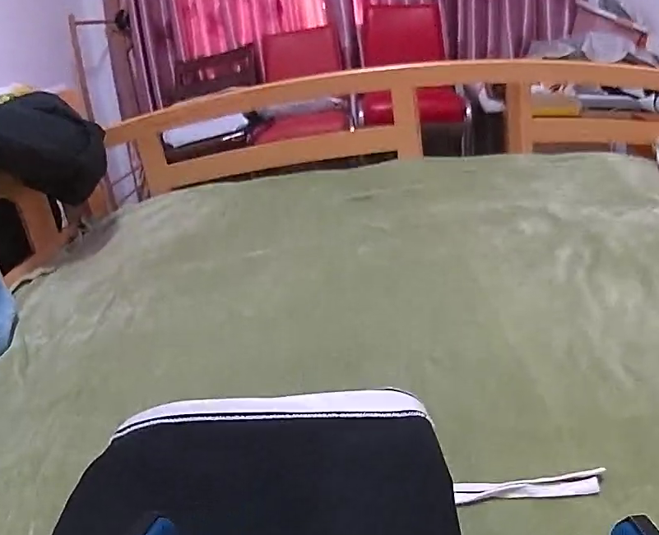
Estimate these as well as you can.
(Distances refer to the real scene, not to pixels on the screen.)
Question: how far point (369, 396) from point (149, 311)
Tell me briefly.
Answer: Between point (369, 396) and point (149, 311), the distance is 0.479 m.

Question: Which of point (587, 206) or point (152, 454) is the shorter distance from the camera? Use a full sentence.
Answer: Of point (587, 206) and point (152, 454), the lower depth value goes to point (152, 454).

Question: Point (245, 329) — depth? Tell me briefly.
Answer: The depth at point (245, 329) is 0.667 m.

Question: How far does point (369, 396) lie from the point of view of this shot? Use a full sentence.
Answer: The estimated depth of point (369, 396) from the camera is 0.422 m.

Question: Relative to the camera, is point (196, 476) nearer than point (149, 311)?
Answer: yes

